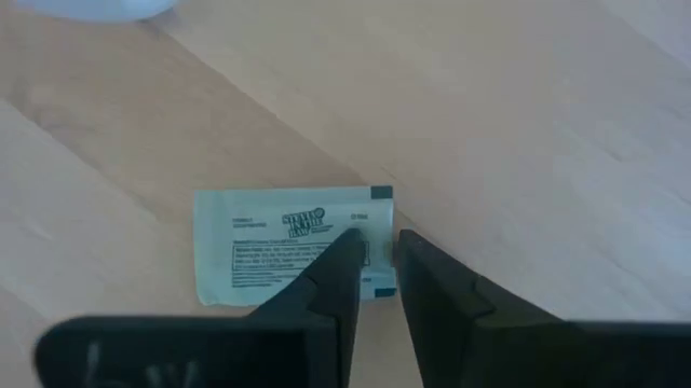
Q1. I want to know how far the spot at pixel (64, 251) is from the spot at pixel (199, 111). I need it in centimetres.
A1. 5.8cm

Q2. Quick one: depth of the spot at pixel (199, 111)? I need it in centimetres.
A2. 10.4cm

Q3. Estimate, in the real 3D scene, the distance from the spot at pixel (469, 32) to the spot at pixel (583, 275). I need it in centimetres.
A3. 8.4cm

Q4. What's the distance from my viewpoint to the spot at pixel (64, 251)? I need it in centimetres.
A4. 10.3cm

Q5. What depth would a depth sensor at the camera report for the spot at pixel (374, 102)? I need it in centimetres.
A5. 10.6cm

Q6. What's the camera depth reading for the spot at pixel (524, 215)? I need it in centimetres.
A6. 10.8cm

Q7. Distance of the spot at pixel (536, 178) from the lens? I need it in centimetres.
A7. 10.8cm

